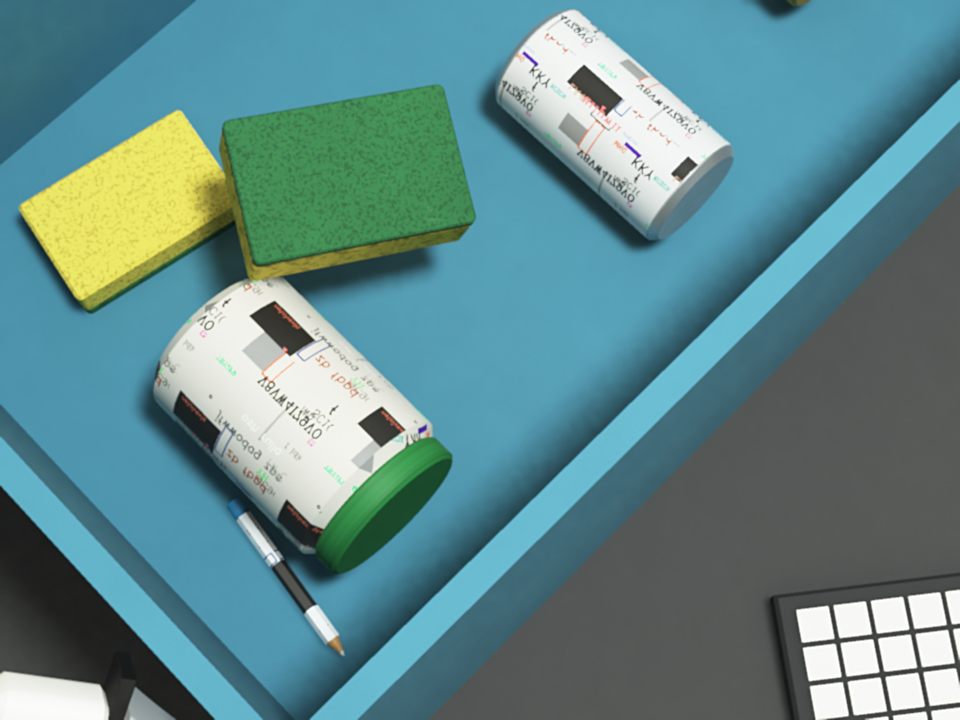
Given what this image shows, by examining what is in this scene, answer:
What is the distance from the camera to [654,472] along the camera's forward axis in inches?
29.12

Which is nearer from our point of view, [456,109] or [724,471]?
[724,471]

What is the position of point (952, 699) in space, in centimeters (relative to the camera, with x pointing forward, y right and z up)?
(76.7, 23.3, -16.8)

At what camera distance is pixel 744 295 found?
0.616 meters

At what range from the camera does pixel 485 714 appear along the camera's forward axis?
0.784 metres

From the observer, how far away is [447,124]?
0.763 metres

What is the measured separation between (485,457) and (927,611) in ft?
0.779

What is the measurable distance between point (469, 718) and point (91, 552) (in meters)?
0.264

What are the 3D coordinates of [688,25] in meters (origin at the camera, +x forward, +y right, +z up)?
(0.895, 0.120, 0.193)

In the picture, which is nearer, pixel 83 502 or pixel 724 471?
pixel 83 502

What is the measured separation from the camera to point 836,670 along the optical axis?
77.2cm

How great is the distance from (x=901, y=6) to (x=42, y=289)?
513mm

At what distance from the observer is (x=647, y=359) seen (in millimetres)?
835

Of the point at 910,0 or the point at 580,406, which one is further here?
the point at 910,0

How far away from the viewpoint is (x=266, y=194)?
73.8 centimetres

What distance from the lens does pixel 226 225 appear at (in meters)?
0.855

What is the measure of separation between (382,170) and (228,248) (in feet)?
0.468
